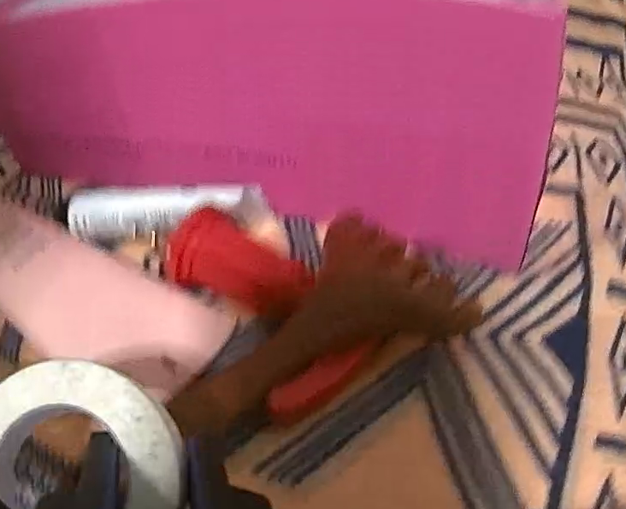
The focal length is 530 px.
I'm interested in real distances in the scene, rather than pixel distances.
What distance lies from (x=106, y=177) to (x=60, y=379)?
0.579 feet

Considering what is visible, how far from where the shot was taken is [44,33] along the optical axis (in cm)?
19.9

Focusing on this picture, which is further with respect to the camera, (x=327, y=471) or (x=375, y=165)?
(x=375, y=165)

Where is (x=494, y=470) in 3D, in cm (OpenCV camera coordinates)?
(5.8, 6.1, 14.3)

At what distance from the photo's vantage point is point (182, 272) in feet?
0.616

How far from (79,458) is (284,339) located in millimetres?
78

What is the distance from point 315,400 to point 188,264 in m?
0.067

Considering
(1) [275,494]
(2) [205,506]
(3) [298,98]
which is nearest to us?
(2) [205,506]

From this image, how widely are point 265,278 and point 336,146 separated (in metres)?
0.057

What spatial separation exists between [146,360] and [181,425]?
0.029 m

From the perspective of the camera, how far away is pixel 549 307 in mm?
186

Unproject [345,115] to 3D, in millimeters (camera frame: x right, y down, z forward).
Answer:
(13, -49, 184)

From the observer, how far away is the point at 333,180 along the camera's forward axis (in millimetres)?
209

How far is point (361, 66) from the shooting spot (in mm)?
168

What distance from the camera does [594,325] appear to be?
179 mm

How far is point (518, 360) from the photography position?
17.1cm

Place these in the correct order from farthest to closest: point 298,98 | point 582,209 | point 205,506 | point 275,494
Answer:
point 582,209, point 298,98, point 275,494, point 205,506

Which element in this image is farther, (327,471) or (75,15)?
(75,15)

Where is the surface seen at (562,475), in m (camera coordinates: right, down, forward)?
(0.081, 0.062, 0.140)

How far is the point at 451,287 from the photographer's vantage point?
0.172 m

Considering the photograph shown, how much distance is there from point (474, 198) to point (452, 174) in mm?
12

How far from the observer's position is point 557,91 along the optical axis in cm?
14.6

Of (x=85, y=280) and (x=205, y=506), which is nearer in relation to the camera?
(x=205, y=506)
